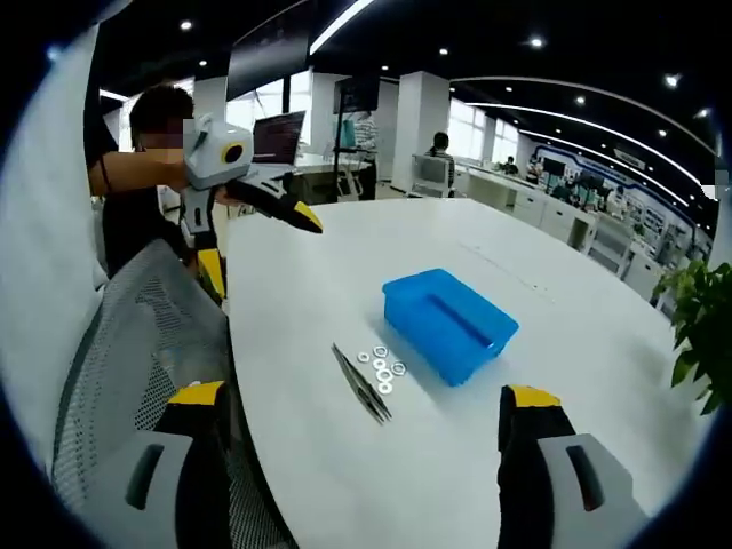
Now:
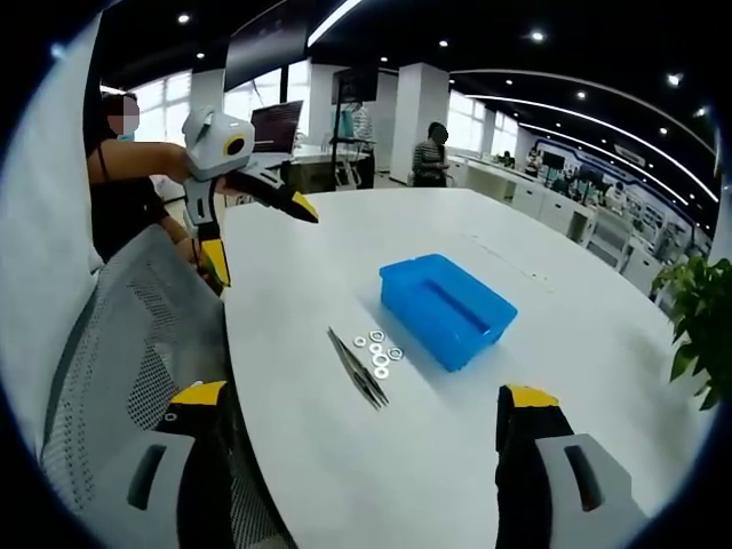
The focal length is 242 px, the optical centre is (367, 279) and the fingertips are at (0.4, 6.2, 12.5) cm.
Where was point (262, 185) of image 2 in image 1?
[263, 195]
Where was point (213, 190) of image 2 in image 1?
[212, 199]
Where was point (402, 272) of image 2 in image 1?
[405, 288]
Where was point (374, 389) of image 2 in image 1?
[377, 404]
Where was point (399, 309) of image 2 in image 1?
[402, 324]
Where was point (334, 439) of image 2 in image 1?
[339, 453]
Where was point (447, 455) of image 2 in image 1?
[449, 467]
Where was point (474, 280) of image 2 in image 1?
[475, 295]
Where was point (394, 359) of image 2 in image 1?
[397, 374]
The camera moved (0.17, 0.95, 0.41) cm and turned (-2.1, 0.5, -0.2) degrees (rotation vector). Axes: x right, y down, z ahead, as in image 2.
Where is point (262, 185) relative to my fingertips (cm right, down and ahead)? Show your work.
Match in image 1: (263, 195)
Lens distortion: too large to triangulate
Depth ≈ 26.8 cm
Right of the camera ≈ -13.2 cm
Down from the camera ≈ -11.8 cm
From the fingertips = (right, down, depth) - fingertips = (-13.2, -11.8, 26.8) - (0.4, 6.2, 12.5) = (-13.6, -18.0, 14.3) cm
Is that point where the fingertips would close? no
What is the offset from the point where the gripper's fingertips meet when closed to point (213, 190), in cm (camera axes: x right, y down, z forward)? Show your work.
Match in image 1: (212, 199)
Lens distortion: too large to triangulate
Depth ≈ 22.2 cm
Right of the camera ≈ -17.6 cm
Down from the camera ≈ -10.2 cm
From the fingertips = (right, down, depth) - fingertips = (-17.6, -10.2, 22.2) - (0.4, 6.2, 12.5) = (-18.0, -16.4, 9.7) cm
Is that point where the fingertips would close? no
